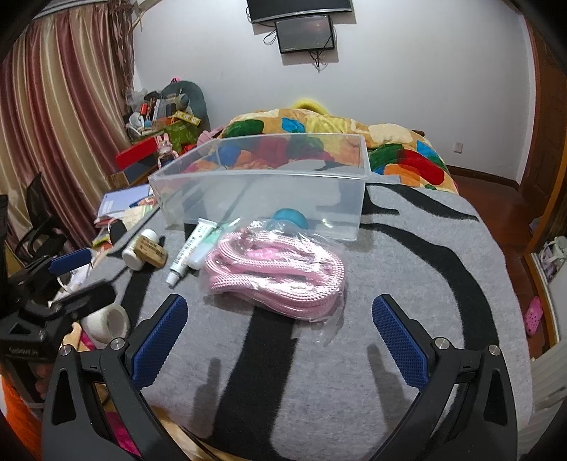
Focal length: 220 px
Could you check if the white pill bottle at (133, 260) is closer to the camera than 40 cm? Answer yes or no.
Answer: yes
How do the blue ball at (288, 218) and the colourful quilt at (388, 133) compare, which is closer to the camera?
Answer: blue ball
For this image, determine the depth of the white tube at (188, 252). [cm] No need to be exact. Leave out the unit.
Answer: 21
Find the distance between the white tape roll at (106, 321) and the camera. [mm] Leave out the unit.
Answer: 127
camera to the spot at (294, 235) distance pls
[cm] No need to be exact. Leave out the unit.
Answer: 19
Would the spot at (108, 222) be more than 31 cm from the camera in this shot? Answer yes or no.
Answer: yes
